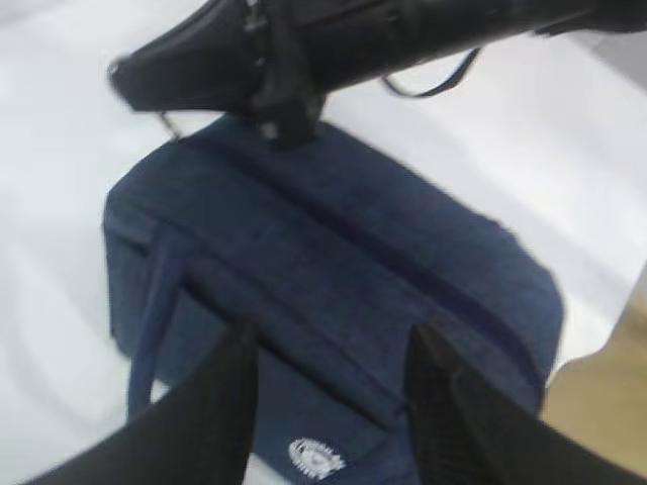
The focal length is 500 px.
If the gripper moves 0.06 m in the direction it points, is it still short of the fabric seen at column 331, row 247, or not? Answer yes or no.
Yes.
